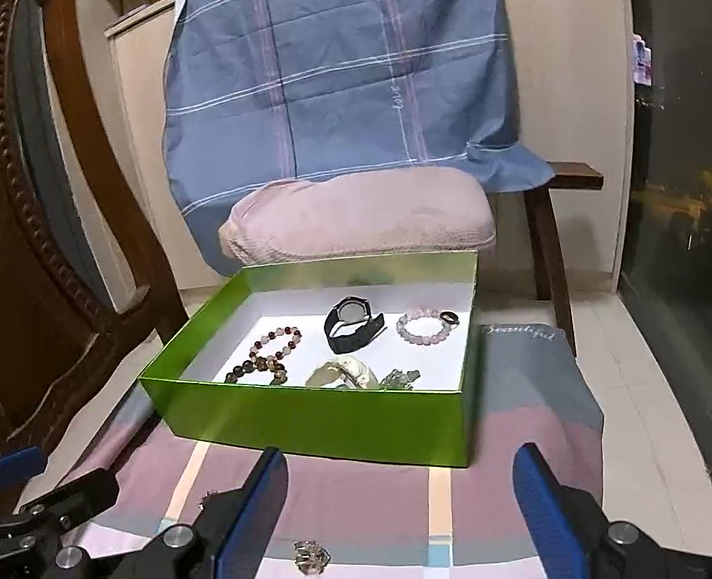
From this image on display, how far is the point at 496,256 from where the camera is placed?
1.181 metres

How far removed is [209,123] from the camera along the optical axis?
1025 mm

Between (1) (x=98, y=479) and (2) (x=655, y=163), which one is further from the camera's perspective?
(2) (x=655, y=163)

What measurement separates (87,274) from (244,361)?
1116 mm

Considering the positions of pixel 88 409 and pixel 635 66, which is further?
pixel 635 66

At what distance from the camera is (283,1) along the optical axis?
0.894m

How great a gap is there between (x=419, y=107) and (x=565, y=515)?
1.045 metres

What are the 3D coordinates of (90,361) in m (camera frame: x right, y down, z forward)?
(-0.255, 0.058, 0.333)

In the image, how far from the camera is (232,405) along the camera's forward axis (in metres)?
0.292

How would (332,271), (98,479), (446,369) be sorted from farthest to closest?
(332,271)
(446,369)
(98,479)

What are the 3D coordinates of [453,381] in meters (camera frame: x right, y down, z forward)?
(0.082, 0.077, 0.337)

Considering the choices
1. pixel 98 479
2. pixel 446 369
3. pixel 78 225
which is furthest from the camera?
pixel 78 225

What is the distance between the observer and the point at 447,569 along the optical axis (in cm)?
19.6

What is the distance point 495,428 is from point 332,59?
0.985m

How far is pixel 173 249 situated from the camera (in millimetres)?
1406

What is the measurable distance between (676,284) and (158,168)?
5.104 feet

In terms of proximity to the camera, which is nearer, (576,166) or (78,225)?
(576,166)

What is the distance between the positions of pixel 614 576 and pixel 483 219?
1.605 feet

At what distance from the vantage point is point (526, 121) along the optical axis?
0.967m

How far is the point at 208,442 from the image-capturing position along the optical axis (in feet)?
1.094

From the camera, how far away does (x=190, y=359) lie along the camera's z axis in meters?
0.385

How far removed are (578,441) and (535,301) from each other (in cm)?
98.6

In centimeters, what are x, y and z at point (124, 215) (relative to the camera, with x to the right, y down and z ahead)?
(-25.6, -8.8, 40.5)
